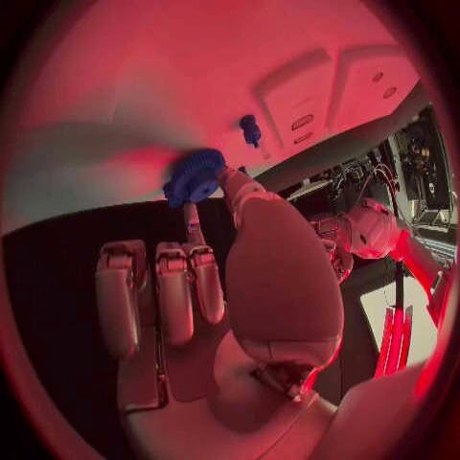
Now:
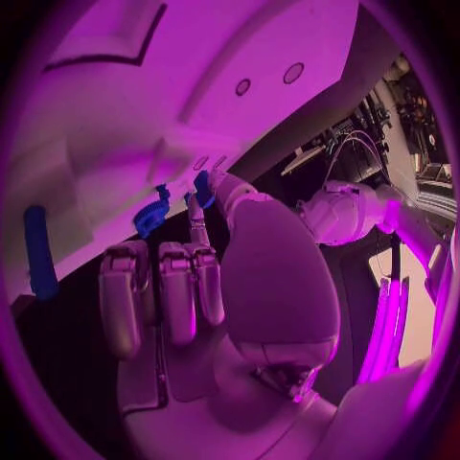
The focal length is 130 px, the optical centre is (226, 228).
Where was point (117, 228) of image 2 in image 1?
[143, 163]
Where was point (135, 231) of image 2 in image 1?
[156, 195]
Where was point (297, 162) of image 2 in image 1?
[303, 191]
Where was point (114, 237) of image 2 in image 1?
[127, 184]
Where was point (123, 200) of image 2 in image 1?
[205, 89]
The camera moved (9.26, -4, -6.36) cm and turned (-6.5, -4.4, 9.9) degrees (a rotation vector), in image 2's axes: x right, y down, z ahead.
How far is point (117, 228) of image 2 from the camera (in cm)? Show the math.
Same point in image 1: (143, 163)
Lens distortion: too large to triangulate
Estimated depth ≈ 15.1 cm
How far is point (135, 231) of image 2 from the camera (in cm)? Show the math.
Same point in image 1: (156, 195)
Lens distortion: too large to triangulate
Estimated depth ≈ 21.6 cm
